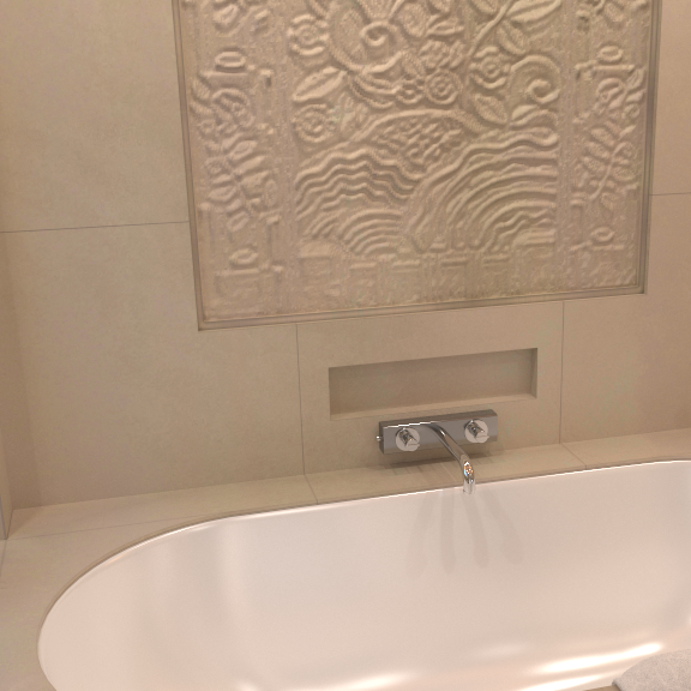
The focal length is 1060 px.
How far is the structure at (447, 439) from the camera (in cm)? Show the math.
Edges: (377, 436), (496, 436)
Real span: about 26.9 cm
Span in the image = 496 - 377 = 119 px
Distance from the camera = focal length * real span / span in the image = 1060 * 26.9 / 119 = 239.6 cm
